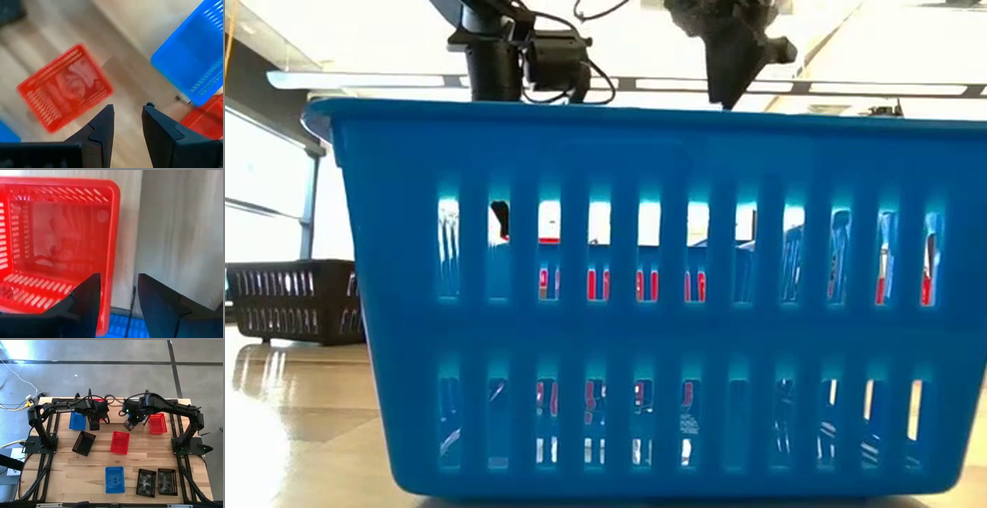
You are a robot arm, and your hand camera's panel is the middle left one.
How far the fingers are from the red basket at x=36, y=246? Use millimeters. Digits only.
137
